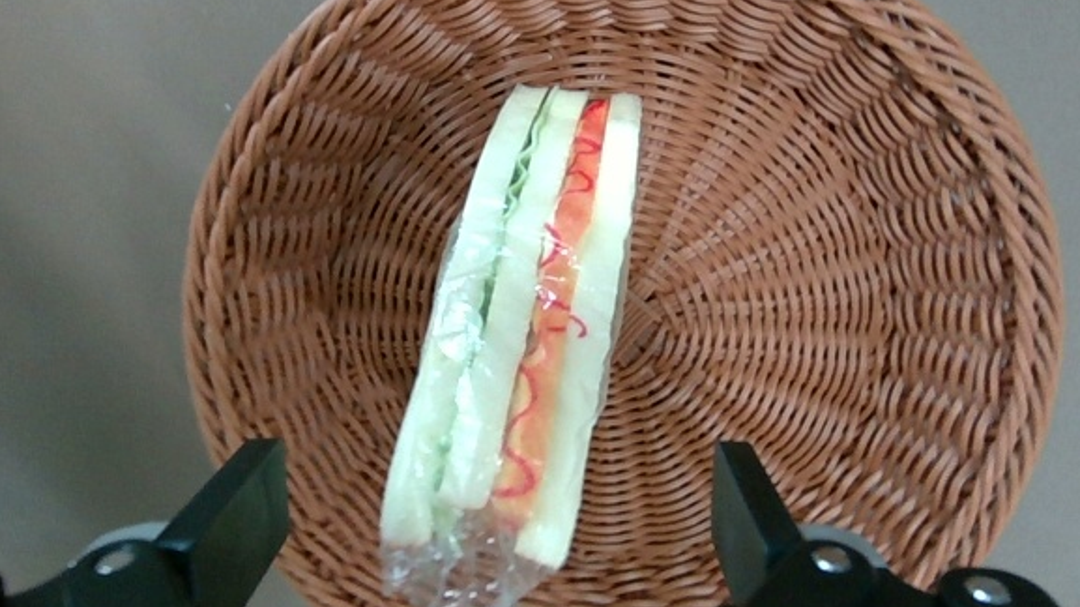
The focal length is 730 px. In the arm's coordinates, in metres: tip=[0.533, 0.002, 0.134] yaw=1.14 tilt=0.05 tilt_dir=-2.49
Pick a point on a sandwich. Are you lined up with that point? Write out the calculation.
Sandwich: at (526, 343)
Where the gripper would land: (514, 412)
Offset right in the picture ≈ 0.002 m
Offset up in the picture ≈ 0.014 m
Picture right, in the arm's axes = (cos(yaw), sin(yaw)) = (cos(1.14), sin(1.14)) = (0.418, 0.909)
Picture up, in the arm's axes = (-sin(yaw), cos(yaw)) = (-0.909, 0.418)
Move = offset right × picture right + offset up × picture up = 0.002 × (0.418, 0.909) + 0.014 × (-0.909, 0.418) = (-0.012, 0.008) m
Goal = tip + move = (0.533, 0.002) + (-0.012, 0.008) = (0.521, 0.010) m
Distance to move = √((-0.012)² + 0.008²) = 0.014 m
Lined up (within 0.02 m)? 0.014 < 0.02, so yes
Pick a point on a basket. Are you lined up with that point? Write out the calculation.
Basket: at (837, 229)
Where the gripper would land: (514, 412)
Offset right in the picture ≈ 0.113 m
Offset up in the picture ≈ 0.032 m
Picture right, in the arm's axes = (cos(yaw), sin(yaw)) = (cos(1.14), sin(1.14)) = (0.418, 0.909)
Picture up, in the arm's axes = (-sin(yaw), cos(yaw)) = (-0.909, 0.418)
Move = offset right × picture right + offset up × picture up = 0.113 × (0.418, 0.909) + 0.032 × (-0.909, 0.418) = (0.018, 0.116) m
Goal = tip + move = (0.533, 0.002) + (0.018, 0.116) = (0.551, 0.118) m
Distance to move = √(0.018² + 0.116²) = 0.117 m
Lined up (within 0.02 m)? 0.117 ≥ 0.02, so no
